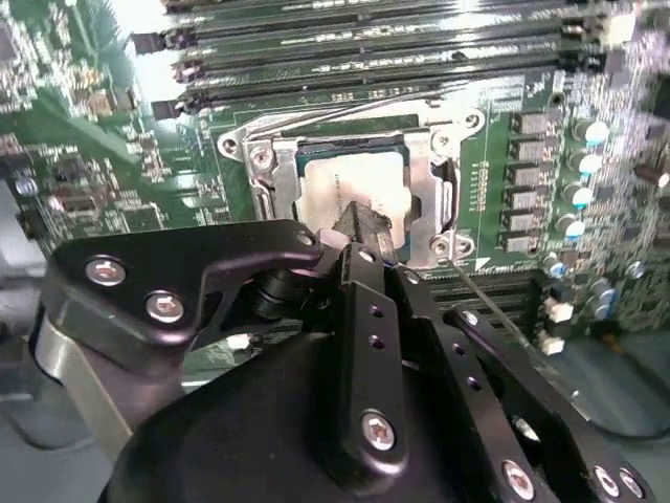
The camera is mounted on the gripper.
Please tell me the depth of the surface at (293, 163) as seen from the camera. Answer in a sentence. I'd estimate 6.3 inches.
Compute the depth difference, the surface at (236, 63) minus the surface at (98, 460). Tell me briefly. Looks like -1.6 inches.
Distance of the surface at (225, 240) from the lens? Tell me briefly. 3.8 inches.
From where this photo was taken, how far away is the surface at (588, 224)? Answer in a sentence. I'd say 7.3 inches.
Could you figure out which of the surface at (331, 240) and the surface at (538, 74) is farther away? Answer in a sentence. The surface at (538, 74) lies farther out.
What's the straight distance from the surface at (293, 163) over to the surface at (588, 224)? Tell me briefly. Straight line: 5.3 inches.
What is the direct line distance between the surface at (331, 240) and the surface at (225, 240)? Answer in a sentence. They're about 1.7 inches apart.
